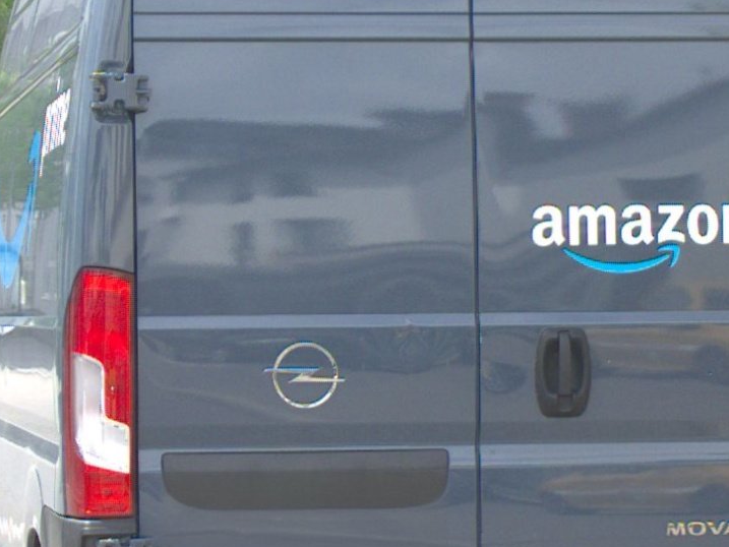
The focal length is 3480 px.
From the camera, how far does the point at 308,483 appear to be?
815cm

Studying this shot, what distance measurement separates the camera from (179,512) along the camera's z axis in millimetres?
8123

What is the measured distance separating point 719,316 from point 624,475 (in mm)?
445

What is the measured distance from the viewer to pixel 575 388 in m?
8.27

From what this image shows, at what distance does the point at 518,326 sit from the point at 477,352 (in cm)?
14

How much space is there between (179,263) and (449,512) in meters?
0.88

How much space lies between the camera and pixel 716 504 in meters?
8.34

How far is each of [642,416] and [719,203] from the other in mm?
538

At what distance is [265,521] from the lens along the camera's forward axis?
8.24 metres

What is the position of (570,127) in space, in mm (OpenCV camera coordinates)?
(486, -342, 8277)

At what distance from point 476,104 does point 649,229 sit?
0.51m

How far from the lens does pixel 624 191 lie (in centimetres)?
829

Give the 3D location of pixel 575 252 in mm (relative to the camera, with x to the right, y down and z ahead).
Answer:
(499, -49, 8266)

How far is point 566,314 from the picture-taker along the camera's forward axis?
27.3ft

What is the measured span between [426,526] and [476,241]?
2.23 feet

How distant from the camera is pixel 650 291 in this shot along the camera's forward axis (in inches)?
327

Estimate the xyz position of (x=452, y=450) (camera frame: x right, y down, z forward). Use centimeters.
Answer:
(21, 41, 822)

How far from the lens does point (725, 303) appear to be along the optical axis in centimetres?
830
